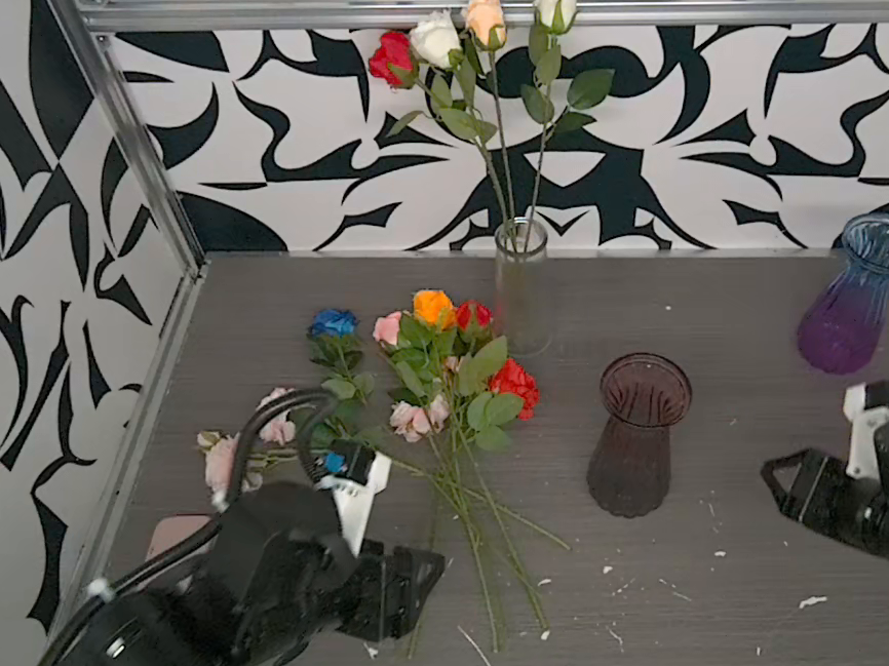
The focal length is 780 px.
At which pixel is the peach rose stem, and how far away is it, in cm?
(486, 18), 88.5 cm
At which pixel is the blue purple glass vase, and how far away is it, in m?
(843, 327), 1.050 m
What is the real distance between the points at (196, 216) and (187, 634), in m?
0.899
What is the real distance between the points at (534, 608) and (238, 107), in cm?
77.3
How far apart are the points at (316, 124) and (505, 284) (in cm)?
36.3
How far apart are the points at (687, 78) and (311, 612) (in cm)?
83.1
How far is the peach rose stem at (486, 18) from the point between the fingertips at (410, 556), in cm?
59.2
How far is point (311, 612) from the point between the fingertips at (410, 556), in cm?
15.2
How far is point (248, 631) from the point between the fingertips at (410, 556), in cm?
20.5
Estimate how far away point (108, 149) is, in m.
1.068
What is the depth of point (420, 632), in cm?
86.4
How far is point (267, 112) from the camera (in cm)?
107.8
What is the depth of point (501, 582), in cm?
89.8
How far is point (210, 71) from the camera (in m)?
1.035
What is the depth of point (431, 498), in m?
0.951
